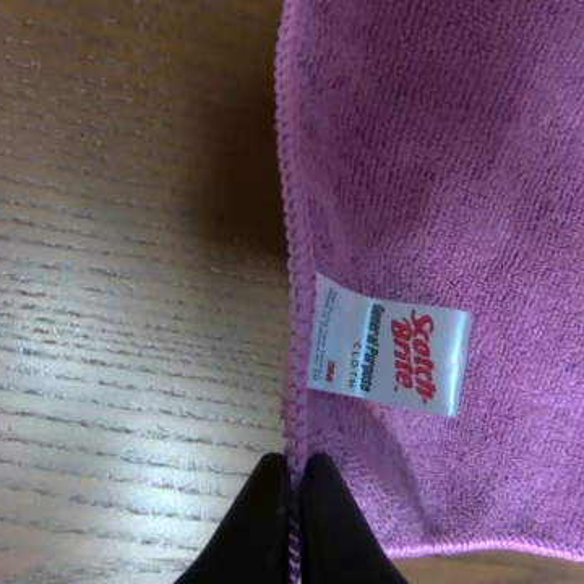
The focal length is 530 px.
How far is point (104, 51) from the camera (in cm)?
11.7
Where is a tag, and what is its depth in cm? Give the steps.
Pixel: (388, 346)
Edge pixels: (376, 400), (395, 303)
Size in the image = √((395 - 376)² + (400 - 303)²) = 99 px
Real size ≈ 2.5 cm
Distance = focal length · real size / size in the image = 530 · 2.5 / 99 = 13.4 cm
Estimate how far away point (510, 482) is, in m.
0.150
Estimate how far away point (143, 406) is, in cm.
14.0
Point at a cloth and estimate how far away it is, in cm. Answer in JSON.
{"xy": [542, 151], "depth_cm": 13.2}
